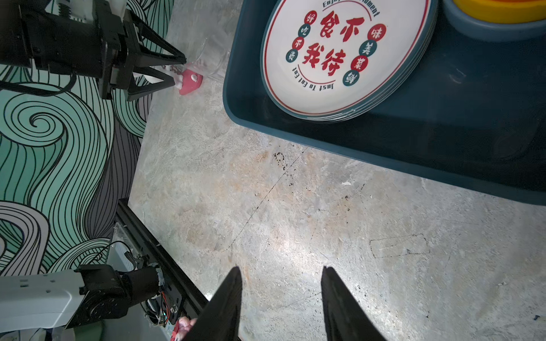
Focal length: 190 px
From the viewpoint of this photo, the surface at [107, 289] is 33 centimetres away.
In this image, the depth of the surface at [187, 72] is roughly 43 centimetres.
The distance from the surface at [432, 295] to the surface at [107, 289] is 48 centimetres.
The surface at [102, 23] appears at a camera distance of 22 centimetres.
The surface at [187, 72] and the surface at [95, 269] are 41 centimetres apart.
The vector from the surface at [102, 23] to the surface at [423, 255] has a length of 42 centimetres.
